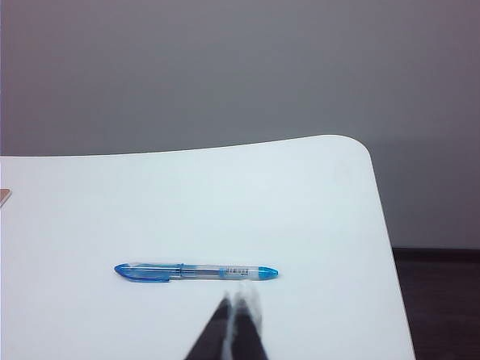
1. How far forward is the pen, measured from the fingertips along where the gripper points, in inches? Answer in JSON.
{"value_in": 6.8}
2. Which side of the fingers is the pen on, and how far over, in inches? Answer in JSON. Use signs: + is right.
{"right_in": -2.2}
